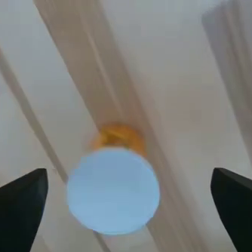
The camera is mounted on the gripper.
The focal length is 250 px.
Starting from the current fingertip position, how should the arm move in the gripper frame to reach the white cap located at (x=114, y=190)?
Answer:
left 0.3 in, down 0.4 in, forward 0.3 in
